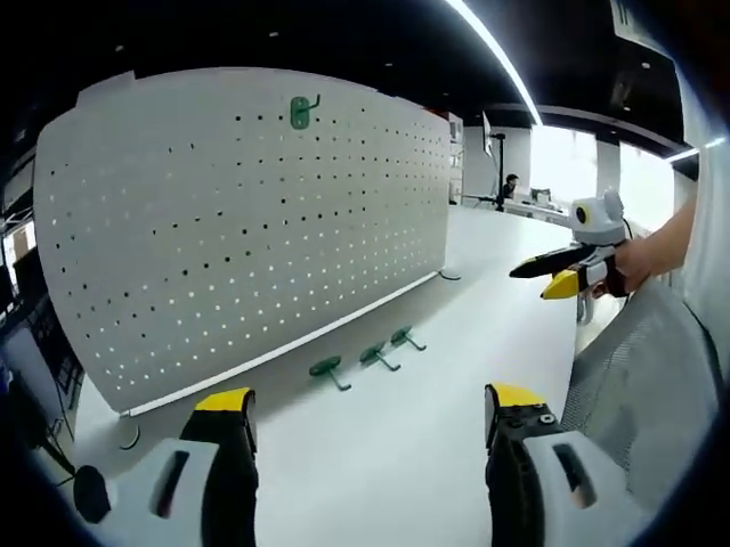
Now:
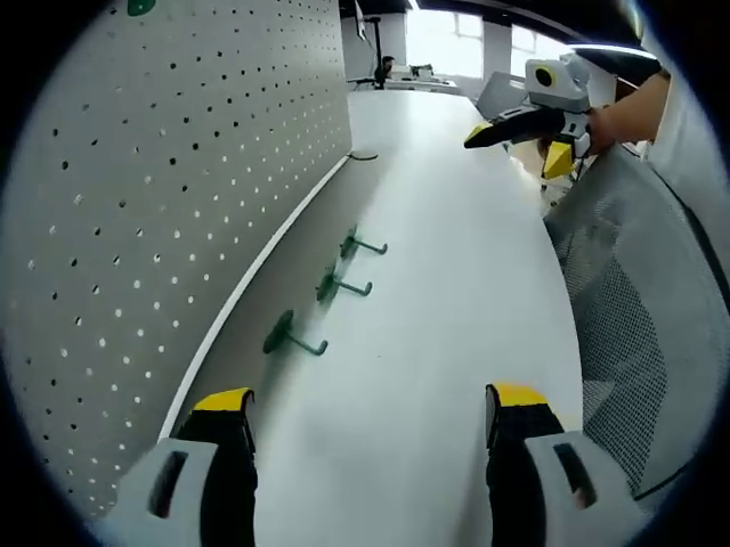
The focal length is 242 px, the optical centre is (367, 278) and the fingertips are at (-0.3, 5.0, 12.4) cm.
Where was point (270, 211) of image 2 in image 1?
[347, 299]
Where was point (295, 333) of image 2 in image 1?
[335, 373]
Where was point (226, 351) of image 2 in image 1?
[274, 368]
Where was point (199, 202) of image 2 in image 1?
[295, 273]
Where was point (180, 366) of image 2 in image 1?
[229, 364]
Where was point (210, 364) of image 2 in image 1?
[255, 371]
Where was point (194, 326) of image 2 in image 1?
[261, 343]
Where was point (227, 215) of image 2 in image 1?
[313, 290]
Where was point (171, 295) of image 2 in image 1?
[254, 318]
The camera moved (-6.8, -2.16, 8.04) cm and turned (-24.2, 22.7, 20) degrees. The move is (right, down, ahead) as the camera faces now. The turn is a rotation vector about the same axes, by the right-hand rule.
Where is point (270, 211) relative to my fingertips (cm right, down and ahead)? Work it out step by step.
In image 1: (347, 299)
Lens distortion: too large to triangulate
Depth by eye ≈ 25.9 cm
Right of the camera ≈ -11.3 cm
Down from the camera ≈ -7.8 cm
From the fingertips = (right, down, depth) - fingertips = (-11.3, -7.8, 25.9) - (-0.3, 5.0, 12.4) = (-11.0, -12.8, 13.5) cm
Between the fingers? no
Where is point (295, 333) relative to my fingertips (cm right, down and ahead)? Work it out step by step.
In image 1: (335, 373)
Lens distortion: too large to triangulate
Depth by eye ≈ 20.1 cm
Right of the camera ≈ -6.4 cm
Down from the camera ≈ 4.8 cm
From the fingertips = (right, down, depth) - fingertips = (-6.4, 4.8, 20.1) - (-0.3, 5.0, 12.4) = (-6.1, -0.2, 7.7) cm
Between the fingers? no
